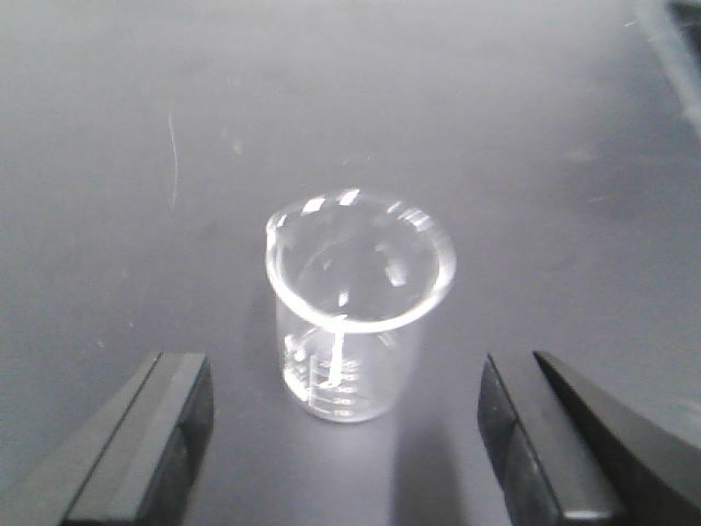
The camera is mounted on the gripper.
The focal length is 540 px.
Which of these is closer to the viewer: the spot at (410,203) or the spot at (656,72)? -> spot at (410,203)
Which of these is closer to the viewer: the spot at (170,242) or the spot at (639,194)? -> spot at (170,242)
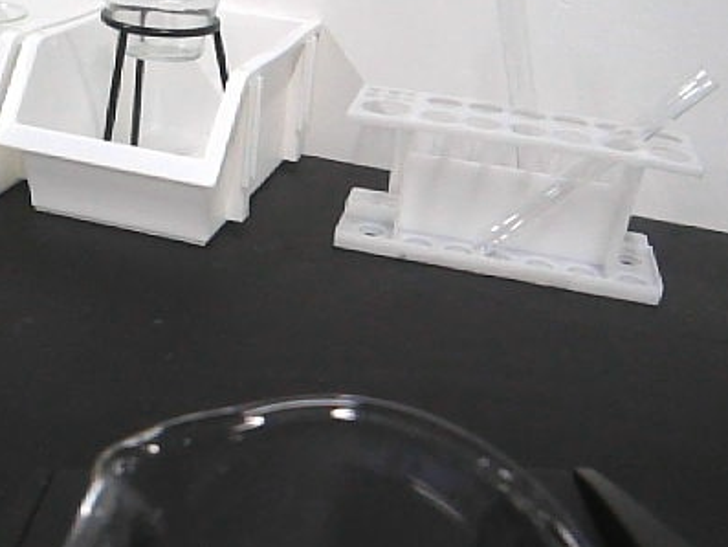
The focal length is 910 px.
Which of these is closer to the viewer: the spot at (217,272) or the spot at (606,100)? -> spot at (217,272)
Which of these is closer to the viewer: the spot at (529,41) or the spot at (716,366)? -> spot at (716,366)
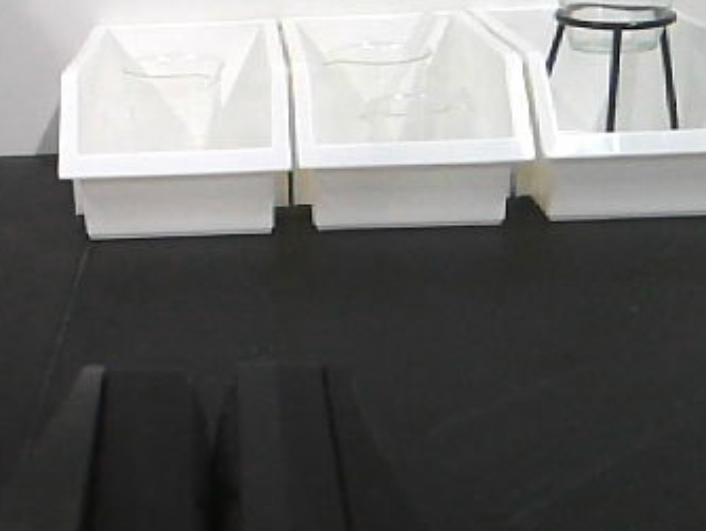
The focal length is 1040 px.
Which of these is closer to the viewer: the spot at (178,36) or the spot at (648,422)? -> spot at (648,422)
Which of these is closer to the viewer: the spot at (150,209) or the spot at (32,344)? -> spot at (32,344)
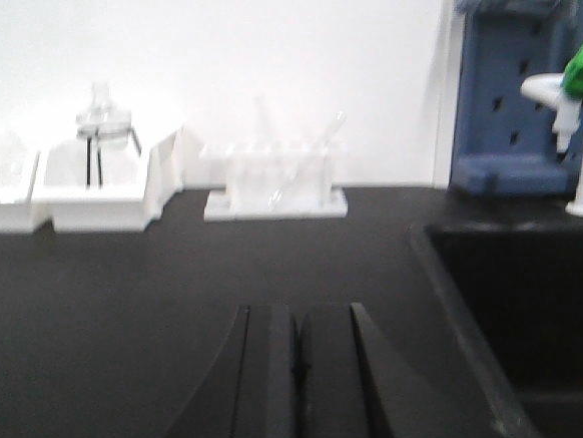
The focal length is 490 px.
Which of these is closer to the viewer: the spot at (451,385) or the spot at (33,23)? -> spot at (451,385)
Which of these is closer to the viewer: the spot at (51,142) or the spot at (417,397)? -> spot at (417,397)
